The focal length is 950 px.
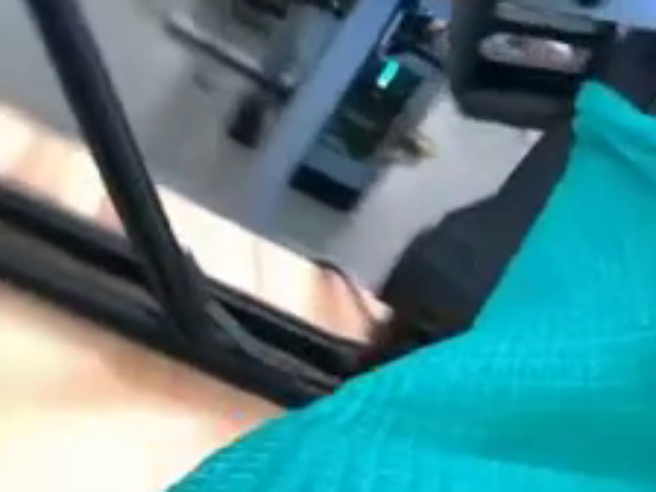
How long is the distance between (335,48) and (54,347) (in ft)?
5.578

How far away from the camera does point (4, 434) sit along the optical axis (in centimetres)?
47.4

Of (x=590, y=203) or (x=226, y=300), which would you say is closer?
(x=590, y=203)

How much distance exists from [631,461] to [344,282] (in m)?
0.657

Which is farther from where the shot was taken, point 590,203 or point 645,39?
point 645,39

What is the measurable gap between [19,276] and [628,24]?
1.480ft

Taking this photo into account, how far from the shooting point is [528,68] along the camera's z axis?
0.613 ft

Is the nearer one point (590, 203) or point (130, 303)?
point (590, 203)

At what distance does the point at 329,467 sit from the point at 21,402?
1.421ft

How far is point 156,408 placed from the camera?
0.543 m

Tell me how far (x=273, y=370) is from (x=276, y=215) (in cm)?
191.5

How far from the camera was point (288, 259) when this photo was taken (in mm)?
748

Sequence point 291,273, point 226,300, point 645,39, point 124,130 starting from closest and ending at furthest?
point 645,39 < point 124,130 < point 226,300 < point 291,273

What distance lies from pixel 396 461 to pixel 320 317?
23.63 inches

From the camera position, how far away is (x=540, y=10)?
0.177m

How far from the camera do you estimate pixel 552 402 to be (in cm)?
10.4

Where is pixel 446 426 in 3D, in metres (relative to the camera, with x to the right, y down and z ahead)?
(0.013, 0.020, 0.103)

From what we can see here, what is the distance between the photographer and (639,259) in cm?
11.4

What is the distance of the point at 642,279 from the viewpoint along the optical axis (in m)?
0.113

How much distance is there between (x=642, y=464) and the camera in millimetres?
106

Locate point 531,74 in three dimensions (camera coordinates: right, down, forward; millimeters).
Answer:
(41, -34, 187)

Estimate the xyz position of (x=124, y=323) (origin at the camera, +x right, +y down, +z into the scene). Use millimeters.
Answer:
(-119, 47, 574)

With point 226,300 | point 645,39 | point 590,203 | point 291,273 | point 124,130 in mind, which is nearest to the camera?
point 590,203
